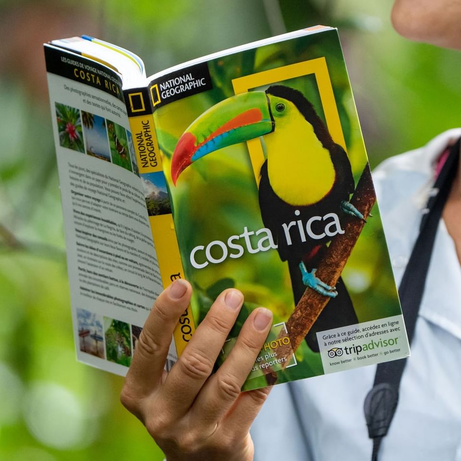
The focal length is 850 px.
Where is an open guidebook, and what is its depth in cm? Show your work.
Location: (223, 201)
Endpoints: (44, 52), (407, 345)
Span in pixels = sqrt((407 - 44)^2 + (345 - 52)^2) = 466 px
Physical span: about 30.3 cm
Depth = focal length * physical span / span in pixels = 850 * 30.3 / 466 = 55.3 cm
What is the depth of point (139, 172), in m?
0.554
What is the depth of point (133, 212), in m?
0.585
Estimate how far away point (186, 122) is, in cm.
54.2
